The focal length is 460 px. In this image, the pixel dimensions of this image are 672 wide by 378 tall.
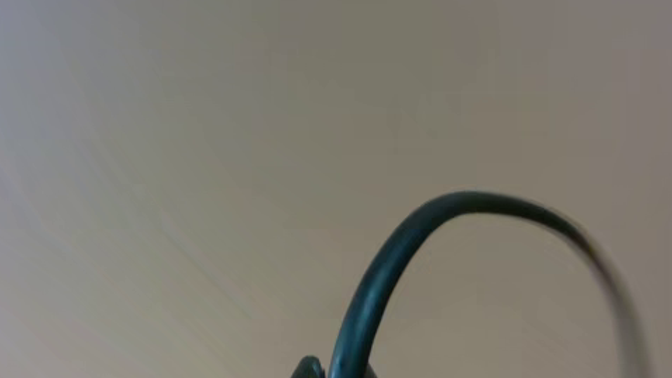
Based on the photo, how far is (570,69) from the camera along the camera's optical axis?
0.906ft

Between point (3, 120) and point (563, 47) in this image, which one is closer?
point (563, 47)

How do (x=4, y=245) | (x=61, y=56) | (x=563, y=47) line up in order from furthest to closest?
1. (x=4, y=245)
2. (x=61, y=56)
3. (x=563, y=47)

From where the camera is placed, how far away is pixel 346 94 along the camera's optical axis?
0.970 ft

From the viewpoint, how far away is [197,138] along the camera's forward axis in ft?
1.02

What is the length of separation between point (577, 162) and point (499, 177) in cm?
4.9

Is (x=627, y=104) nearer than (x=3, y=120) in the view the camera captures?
Yes

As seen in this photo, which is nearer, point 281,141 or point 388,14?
point 388,14

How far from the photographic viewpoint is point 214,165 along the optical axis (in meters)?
0.32

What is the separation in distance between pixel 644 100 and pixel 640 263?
0.425ft

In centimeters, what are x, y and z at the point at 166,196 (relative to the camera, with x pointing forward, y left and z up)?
(33.2, 12.3, -0.5)

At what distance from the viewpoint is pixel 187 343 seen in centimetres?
38.6

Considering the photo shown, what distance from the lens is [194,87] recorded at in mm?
298

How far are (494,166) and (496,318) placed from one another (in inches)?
5.54

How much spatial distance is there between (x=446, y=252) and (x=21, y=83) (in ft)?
1.04

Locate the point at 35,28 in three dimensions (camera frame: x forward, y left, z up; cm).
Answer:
(29.4, 19.2, 10.2)

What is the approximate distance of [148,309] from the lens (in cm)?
37.7

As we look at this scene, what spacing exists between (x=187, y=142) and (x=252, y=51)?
0.251 ft

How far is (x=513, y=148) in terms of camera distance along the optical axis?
0.30 m

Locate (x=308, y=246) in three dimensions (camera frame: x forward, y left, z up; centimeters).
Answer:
(34.5, 2.1, -4.4)

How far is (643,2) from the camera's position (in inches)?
10.43

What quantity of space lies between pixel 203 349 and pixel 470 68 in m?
0.31

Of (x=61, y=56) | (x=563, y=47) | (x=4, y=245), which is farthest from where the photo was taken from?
(x=4, y=245)
